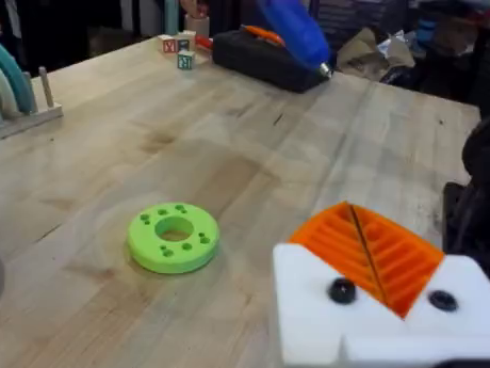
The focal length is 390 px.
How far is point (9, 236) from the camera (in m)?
0.379
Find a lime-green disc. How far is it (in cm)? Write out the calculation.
Pixel: (173, 230)
Edges: (128, 238), (218, 238)
Size in the image = 218 - 128 = 90 px
Actual size ≈ 8.6 cm
Distance = focal length × actual size / size in the image = 390 × 8.6 / 90 = 37.3 cm
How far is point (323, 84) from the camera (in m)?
0.848
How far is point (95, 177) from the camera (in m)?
0.472
